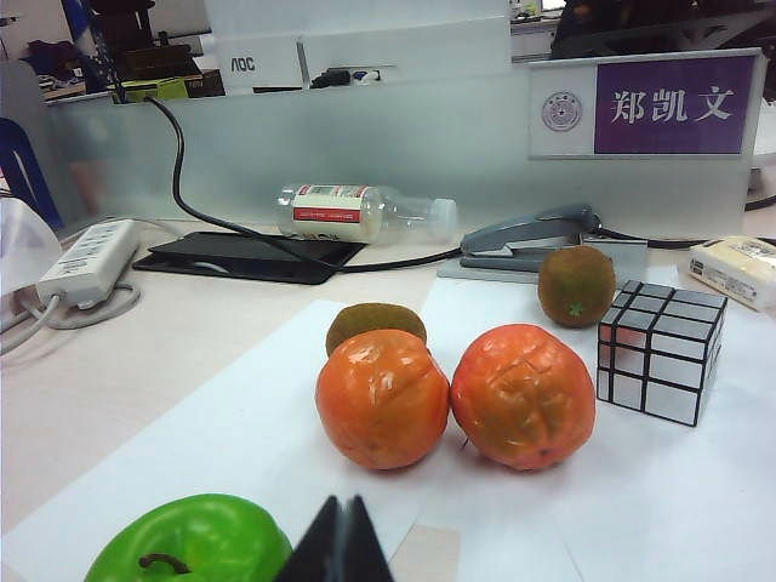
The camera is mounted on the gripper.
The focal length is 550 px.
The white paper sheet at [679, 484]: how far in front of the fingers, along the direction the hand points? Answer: 5.1 inches.
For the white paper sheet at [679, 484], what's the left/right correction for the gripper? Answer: 6.0 inches right.
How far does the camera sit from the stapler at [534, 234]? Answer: 19.6 inches.
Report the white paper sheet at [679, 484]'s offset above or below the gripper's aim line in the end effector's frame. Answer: 5.9 inches down.
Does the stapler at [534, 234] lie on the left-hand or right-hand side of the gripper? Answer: Right.
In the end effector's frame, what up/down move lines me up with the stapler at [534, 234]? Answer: 5.4 inches down.
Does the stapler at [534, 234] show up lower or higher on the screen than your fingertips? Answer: Higher.
